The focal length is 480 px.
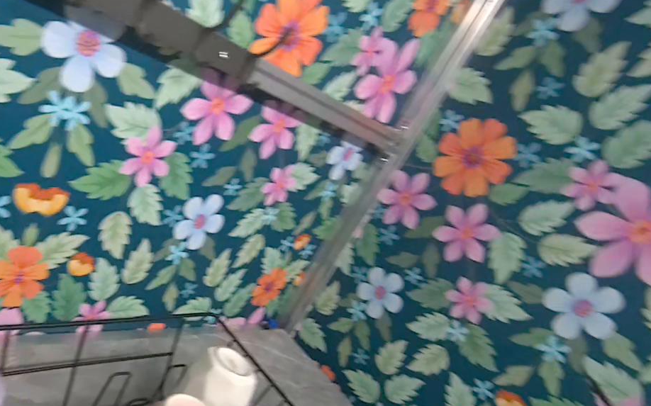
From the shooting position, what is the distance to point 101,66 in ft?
1.612

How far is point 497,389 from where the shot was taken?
2.652 feet

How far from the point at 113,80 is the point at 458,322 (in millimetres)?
650

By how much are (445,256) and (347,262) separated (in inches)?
7.33

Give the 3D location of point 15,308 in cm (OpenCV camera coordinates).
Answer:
(-39.3, 12.1, 52.6)

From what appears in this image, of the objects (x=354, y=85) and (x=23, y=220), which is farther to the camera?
(x=354, y=85)

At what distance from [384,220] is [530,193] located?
233mm

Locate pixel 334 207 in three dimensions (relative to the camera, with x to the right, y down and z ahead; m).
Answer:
(0.009, 0.012, 0.939)

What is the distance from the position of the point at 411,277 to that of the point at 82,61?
0.648 meters

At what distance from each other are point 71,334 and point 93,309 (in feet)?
0.157

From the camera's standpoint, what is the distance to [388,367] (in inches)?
35.66

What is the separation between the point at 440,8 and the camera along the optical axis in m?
0.848

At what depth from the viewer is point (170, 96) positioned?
571mm

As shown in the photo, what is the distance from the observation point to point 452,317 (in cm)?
86.1

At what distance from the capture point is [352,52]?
0.756 metres

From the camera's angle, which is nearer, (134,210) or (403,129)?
(134,210)

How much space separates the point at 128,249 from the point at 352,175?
44.5 cm

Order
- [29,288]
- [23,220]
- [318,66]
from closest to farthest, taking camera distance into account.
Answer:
1. [23,220]
2. [29,288]
3. [318,66]

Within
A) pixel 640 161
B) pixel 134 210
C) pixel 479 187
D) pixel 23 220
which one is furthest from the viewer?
pixel 479 187

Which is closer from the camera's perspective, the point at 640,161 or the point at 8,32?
the point at 8,32

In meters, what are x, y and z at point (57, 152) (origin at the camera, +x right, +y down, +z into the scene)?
(-0.297, -0.056, 0.491)

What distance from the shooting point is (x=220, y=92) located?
0.624 m

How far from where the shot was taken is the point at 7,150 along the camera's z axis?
0.450m
